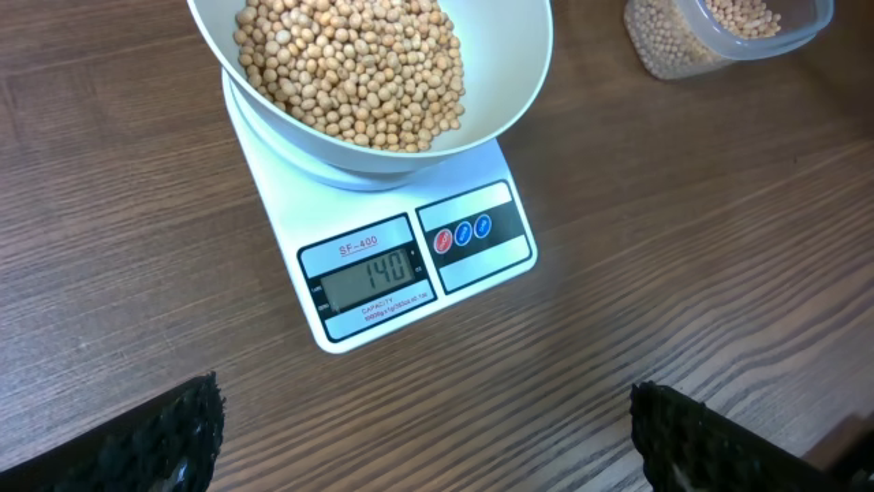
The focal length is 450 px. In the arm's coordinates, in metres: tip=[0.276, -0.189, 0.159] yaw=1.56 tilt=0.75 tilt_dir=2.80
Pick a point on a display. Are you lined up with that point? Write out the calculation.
Display: pixel (372, 278)
Going straight down, the gripper lands at: (348, 373)
Offset right in the picture ≈ 0.008 m
Offset up in the picture ≈ 0.053 m
Picture right, in the arm's axes = (cos(yaw), sin(yaw)) = (cos(1.56), sin(1.56)) = (0.011, 1.000)
Picture up, in the arm's axes = (-sin(yaw), cos(yaw)) = (-1.000, 0.011)
Move = offset right × picture right + offset up × picture up = 0.008 × (0.011, 1.000) + 0.053 × (-1.000, 0.011) = (-0.053, 0.009) m
Target = tip + move = (0.276, -0.189) + (-0.053, 0.009) = (0.223, -0.180) m
Length of the move = √((-0.053)² + 0.009²) = 0.054 m
Lined up (within 0.02 m)? 0.054 ≥ 0.02, so no
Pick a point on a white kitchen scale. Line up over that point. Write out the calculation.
White kitchen scale: pixel (402, 241)
Going straight down, the gripper lands at: (348, 373)
Offset right in the picture ≈ 0.025 m
Offset up in the picture ≈ 0.075 m
Picture right, in the arm's axes = (cos(yaw), sin(yaw)) = (cos(1.56), sin(1.56)) = (0.011, 1.000)
Picture up, in the arm's axes = (-sin(yaw), cos(yaw)) = (-1.000, 0.011)
Move = offset right × picture right + offset up × picture up = 0.025 × (0.011, 1.000) + 0.075 × (-1.000, 0.011) = (-0.075, 0.026) m
Target = tip + move = (0.276, -0.189) + (-0.075, 0.026) = (0.201, -0.163) m
Length of the move = √((-0.075)² + 0.026²) = 0.079 m
Already lined up (within 0.02 m)? 0.079 ≥ 0.02, so no
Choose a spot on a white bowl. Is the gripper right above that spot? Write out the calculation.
White bowl: pixel (501, 26)
Going straight down, the gripper lands at: (348, 373)
Offset right in the picture ≈ 0.067 m
Offset up in the picture ≈ 0.192 m
Picture right, in the arm's axes = (cos(yaw), sin(yaw)) = (cos(1.56), sin(1.56)) = (0.011, 1.000)
Picture up, in the arm's axes = (-sin(yaw), cos(yaw)) = (-1.000, 0.011)
Move = offset right × picture right + offset up × picture up = 0.067 × (0.011, 1.000) + 0.192 × (-1.000, 0.011) = (-0.191, 0.069) m
Target = tip + move = (0.276, -0.189) + (-0.191, 0.069) = (0.085, -0.120) m
Length of the move = √((-0.191)² + 0.069²) = 0.203 m
Lined up (within 0.02 m)? 0.203 ≥ 0.02, so no
